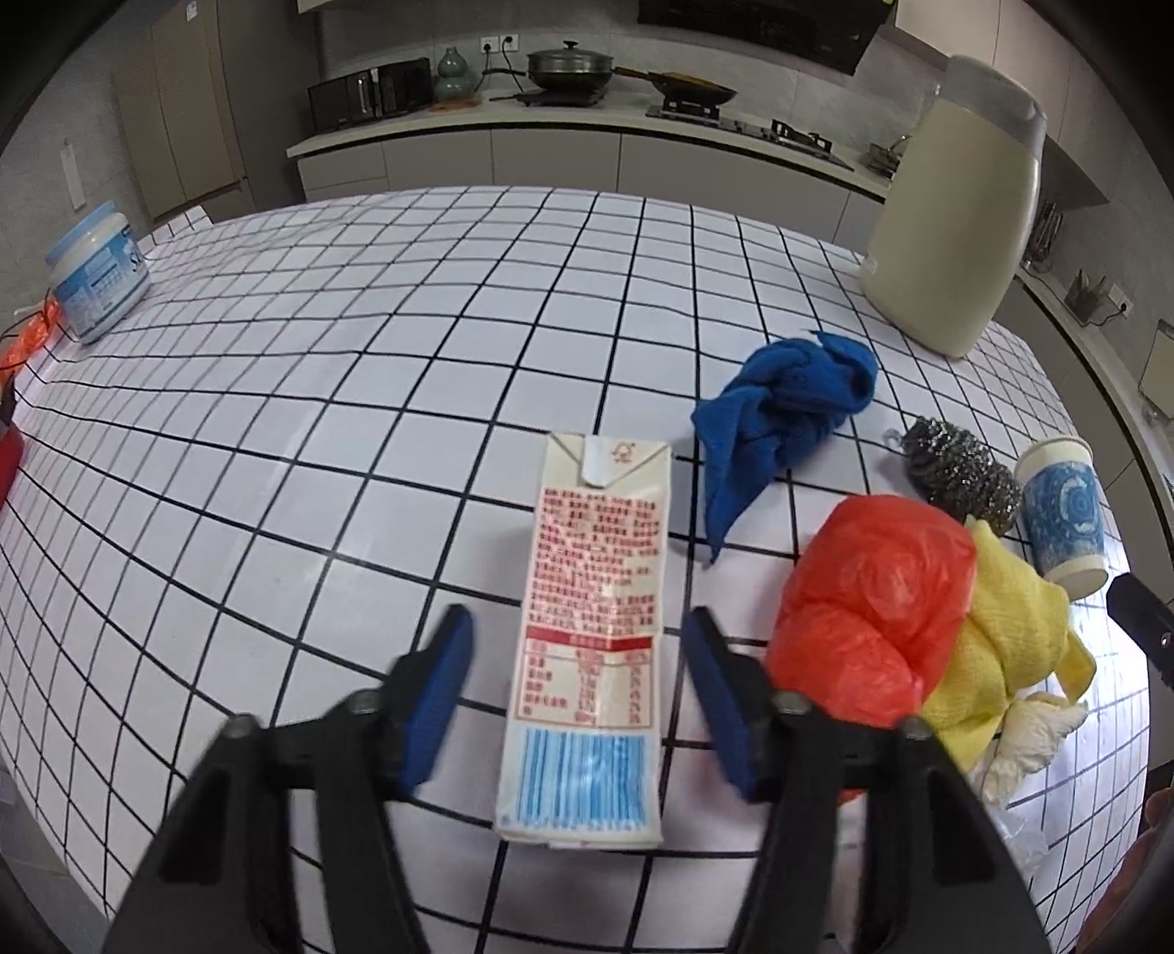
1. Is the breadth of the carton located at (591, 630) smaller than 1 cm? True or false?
False
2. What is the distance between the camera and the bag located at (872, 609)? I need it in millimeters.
Approx. 103 mm
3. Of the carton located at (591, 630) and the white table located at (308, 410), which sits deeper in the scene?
The white table
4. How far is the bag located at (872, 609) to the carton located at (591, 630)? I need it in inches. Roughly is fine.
Approx. 3 in
